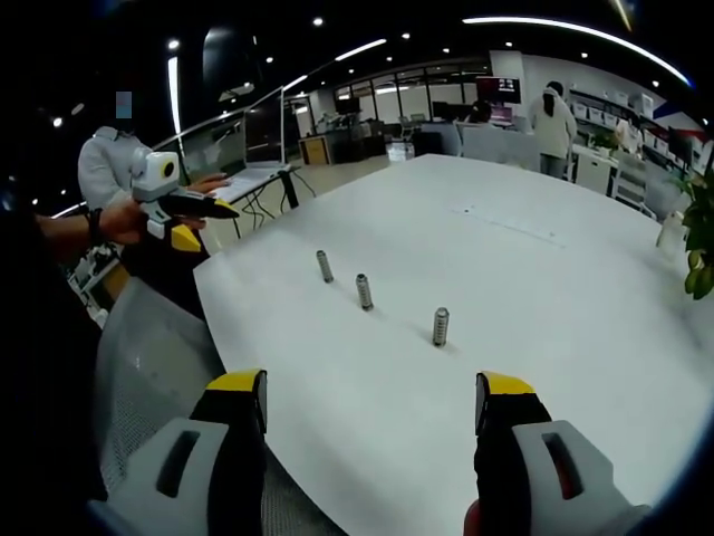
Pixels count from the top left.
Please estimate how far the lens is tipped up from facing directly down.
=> 54 deg
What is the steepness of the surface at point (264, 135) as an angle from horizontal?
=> 78 deg
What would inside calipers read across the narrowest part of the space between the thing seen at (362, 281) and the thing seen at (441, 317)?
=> 10 centimeters
